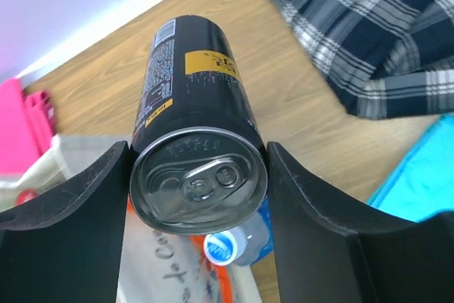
width of the dark can at (198, 182) (centimeters): 4.9
depth at the Pocari Sweat bottle at (244, 244) (centimeters): 29.4
3D distance between the Pocari Sweat bottle at (244, 244) and the dark can at (198, 182) (centimeters): 18.6
